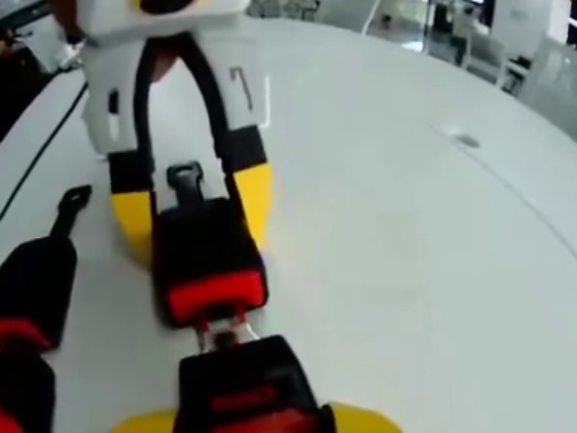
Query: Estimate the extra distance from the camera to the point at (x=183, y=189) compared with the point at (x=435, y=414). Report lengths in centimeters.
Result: About 10.6 cm.
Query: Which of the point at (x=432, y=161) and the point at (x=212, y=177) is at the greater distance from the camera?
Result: The more distant is the point at (x=432, y=161).
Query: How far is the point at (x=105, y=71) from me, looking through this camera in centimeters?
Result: Depth: 12.6 cm.
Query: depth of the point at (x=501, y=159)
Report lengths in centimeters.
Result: About 33.6 cm.
